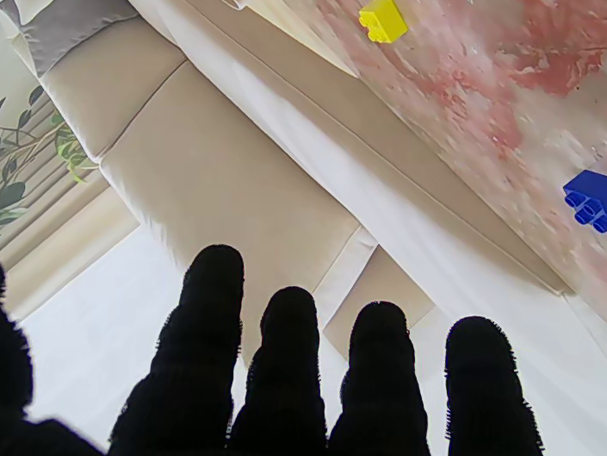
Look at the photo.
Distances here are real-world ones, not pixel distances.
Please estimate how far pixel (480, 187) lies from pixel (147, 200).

The distance separating pixel (480, 187) and pixel (147, 200) is roughly 41.3 centimeters.

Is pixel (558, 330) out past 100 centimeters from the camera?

no

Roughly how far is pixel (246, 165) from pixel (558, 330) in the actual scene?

Going straight from pixel (246, 165) to pixel (558, 330) covers 39.8 centimeters.

